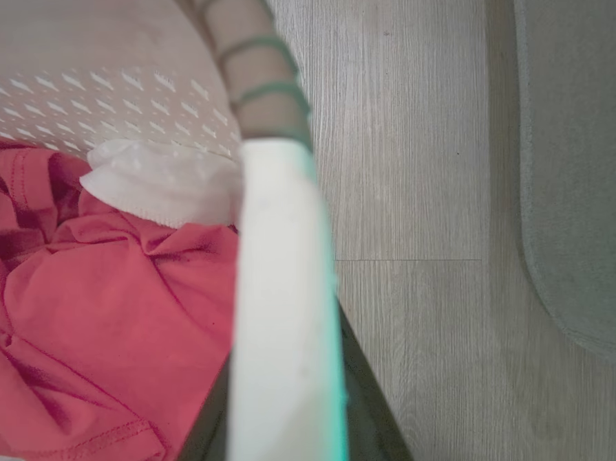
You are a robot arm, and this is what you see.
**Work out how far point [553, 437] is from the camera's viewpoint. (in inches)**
14.0 in.

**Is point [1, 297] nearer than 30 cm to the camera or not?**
Yes.

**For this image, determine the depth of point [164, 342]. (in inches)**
5.4 in.

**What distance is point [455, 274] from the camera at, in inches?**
15.1 in.

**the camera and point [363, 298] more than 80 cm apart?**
No.

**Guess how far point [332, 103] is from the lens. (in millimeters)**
423 mm.

